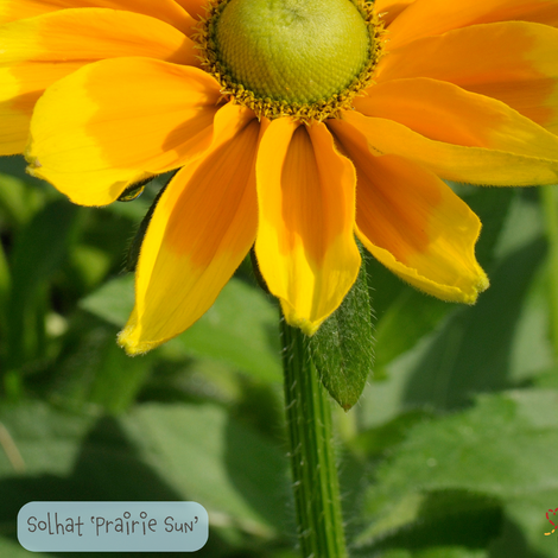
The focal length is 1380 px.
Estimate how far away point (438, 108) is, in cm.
19.4
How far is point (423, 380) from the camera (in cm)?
29.2
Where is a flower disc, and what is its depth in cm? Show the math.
Position in the image: (291, 39)
Edge pixels: (209, 32), (369, 46)
Apparent size = sqrt((369 - 209)^2 + (46 - 32)^2) = 161 px
Actual size ≈ 2.4 cm
Distance = focal length * actual size / apparent size = 1380 * 2.4 / 161 = 20.6 cm
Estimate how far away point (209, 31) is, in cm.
20.9
